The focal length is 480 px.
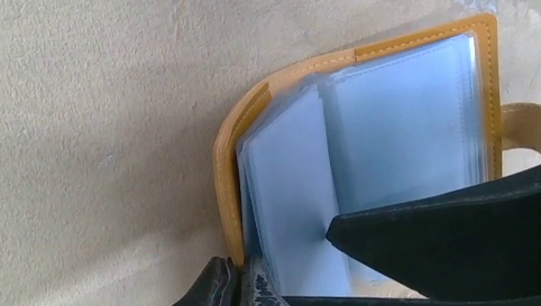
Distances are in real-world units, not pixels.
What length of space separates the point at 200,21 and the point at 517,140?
0.147m

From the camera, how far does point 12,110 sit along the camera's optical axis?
13.5 cm

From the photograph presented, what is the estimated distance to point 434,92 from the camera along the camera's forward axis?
192 mm

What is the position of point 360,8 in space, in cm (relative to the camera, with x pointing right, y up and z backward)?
(3.6, 5.7, -19.5)

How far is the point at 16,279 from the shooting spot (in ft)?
0.469

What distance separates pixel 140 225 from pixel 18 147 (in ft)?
0.150

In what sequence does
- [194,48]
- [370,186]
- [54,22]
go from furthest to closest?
[370,186], [194,48], [54,22]

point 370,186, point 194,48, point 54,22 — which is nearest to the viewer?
point 54,22

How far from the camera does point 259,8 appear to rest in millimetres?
171

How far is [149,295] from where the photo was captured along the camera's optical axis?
0.168m

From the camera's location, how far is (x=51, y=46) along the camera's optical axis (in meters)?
0.138

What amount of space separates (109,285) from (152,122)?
0.057m

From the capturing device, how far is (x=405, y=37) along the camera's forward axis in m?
0.192

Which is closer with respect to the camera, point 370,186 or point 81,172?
point 81,172

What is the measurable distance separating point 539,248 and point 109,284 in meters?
0.137

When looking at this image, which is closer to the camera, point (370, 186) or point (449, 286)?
point (449, 286)

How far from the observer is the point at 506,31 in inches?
9.82

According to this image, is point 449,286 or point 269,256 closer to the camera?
point 269,256

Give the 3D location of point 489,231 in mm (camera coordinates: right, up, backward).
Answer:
(68, -24, -148)

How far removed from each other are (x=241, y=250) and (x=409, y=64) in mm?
100

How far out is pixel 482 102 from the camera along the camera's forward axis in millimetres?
202

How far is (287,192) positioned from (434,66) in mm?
84

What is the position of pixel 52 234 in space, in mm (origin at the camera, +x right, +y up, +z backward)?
(-68, -25, -147)
